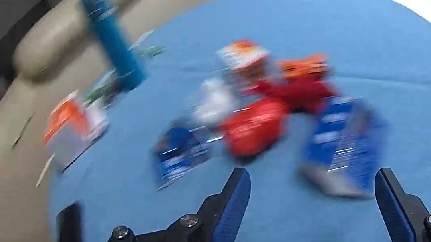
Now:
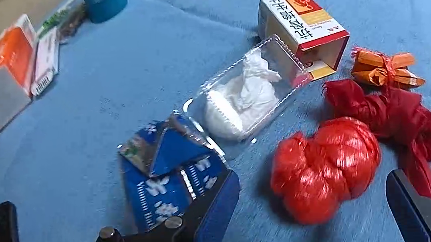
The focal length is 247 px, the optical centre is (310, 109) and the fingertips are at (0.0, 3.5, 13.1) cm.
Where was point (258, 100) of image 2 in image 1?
[216, 104]
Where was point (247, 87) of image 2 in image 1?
[207, 99]
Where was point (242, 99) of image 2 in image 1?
[205, 105]
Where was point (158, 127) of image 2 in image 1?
[169, 129]
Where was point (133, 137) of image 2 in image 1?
[156, 140]
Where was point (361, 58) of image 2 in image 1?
[287, 66]
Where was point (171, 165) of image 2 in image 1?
[176, 146]
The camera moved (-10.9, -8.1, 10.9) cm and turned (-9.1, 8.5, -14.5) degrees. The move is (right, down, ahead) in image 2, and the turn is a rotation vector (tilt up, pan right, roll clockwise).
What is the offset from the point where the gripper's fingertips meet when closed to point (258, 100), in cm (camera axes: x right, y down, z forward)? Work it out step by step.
Match in image 1: (216, 104)
Lens distortion: too large to triangulate
Estimated depth ~ 16.0 cm
Right of the camera = (x - centre x) * depth / focal length = (258 - 310) * 16.0 / 247 = -3.4 cm
Down from the camera = (y - centre y) * depth / focal length = (100 - 109) * 16.0 / 247 = -0.6 cm
From the fingertips = (right, down, depth) - fingertips = (-3.4, -0.6, 16.0) - (0.0, 3.5, 13.1) = (-3.4, -4.1, 2.9) cm
Between the fingers? no
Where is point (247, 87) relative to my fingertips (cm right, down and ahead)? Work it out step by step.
Match in image 1: (207, 99)
Lens distortion: too large to triangulate
Estimated depth ~ 15.5 cm
Right of the camera = (x - centre x) * depth / focal length = (247 - 310) * 15.5 / 247 = -4.0 cm
Down from the camera = (y - centre y) * depth / focal length = (87 - 109) * 15.5 / 247 = -1.4 cm
From the fingertips = (right, down, depth) - fingertips = (-4.0, -1.4, 15.5) - (0.0, 3.5, 13.1) = (-4.0, -4.9, 2.4) cm
Between the fingers? no
